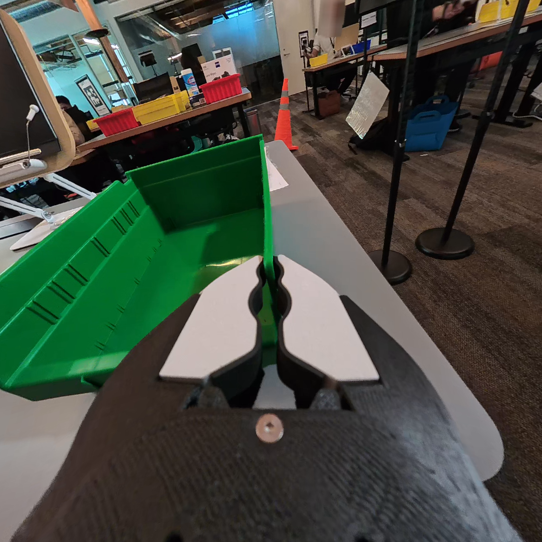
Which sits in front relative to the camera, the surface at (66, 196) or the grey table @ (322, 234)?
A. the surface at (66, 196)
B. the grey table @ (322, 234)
B
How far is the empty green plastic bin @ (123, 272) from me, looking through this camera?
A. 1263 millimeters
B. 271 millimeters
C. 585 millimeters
B
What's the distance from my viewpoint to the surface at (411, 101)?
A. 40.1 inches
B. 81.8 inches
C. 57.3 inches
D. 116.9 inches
B
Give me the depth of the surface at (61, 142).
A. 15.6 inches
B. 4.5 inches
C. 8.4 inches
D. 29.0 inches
A
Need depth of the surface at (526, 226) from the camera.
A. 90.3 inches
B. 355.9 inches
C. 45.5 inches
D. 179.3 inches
C
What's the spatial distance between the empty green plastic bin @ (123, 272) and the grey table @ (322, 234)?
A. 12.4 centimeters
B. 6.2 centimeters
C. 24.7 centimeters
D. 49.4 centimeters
C
